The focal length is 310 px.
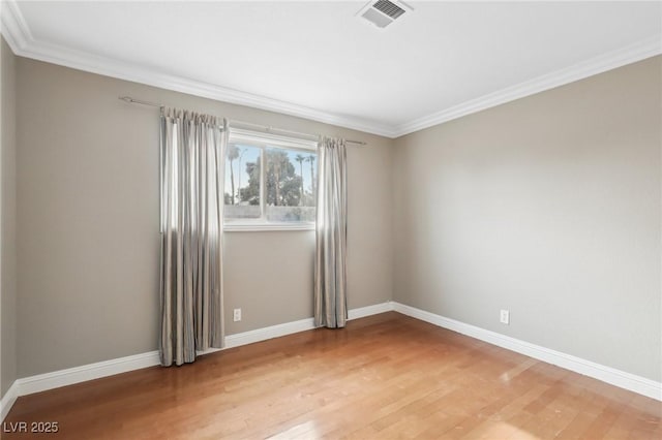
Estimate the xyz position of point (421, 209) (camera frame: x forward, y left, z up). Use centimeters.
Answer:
(404, -120, 14)

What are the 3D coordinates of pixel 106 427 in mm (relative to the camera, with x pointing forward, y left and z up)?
(1902, 1401, -1291)

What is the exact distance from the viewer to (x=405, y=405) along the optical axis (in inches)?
84.5

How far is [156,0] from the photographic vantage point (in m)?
1.82

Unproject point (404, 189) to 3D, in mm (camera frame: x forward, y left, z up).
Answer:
(4285, -1037, 428)

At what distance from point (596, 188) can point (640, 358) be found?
1338mm

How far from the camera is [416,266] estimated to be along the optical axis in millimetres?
4105

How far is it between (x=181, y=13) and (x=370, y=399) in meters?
2.91

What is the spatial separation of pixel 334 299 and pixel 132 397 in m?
2.15

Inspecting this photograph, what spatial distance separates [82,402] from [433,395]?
2.52m

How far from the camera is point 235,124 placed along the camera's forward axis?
3.14 meters

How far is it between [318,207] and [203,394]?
2.17 meters

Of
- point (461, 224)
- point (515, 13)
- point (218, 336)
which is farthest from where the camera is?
point (461, 224)

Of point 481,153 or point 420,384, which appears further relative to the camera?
point 481,153

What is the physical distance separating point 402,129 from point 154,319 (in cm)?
369

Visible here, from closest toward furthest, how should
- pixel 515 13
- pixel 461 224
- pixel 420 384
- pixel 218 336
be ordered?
pixel 515 13 → pixel 420 384 → pixel 218 336 → pixel 461 224

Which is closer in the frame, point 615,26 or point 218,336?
point 615,26

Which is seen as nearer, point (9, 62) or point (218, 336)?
point (9, 62)

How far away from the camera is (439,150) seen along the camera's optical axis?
383 cm

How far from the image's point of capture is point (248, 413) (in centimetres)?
205

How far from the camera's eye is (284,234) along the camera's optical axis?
3502 millimetres

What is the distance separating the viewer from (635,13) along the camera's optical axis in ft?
6.34

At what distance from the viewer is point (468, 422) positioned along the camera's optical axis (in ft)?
6.44
